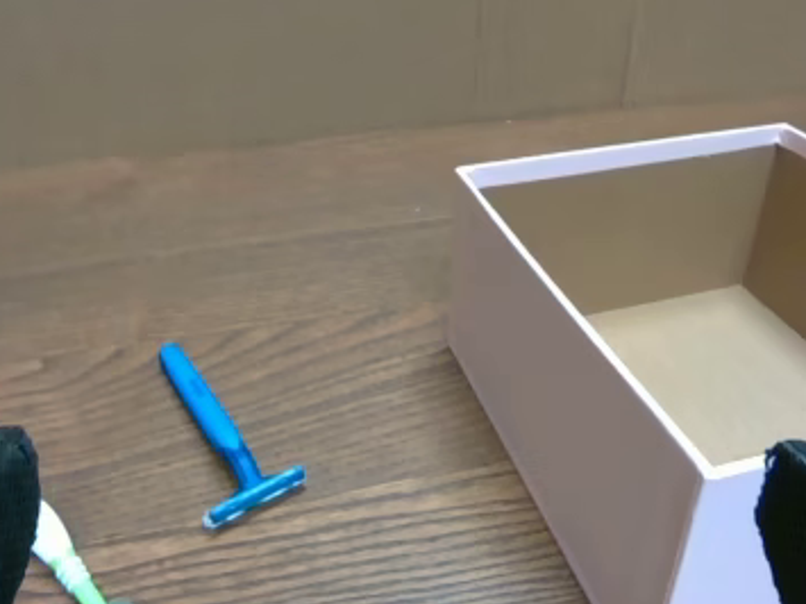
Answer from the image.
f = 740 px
In a straight line, how far is the box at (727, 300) from the fingertips, in millimetres? Just the number. Answer: 374
how far is the hand from the blue razor at the finger tips
Measure in millimetres. Just the number. Answer: 221
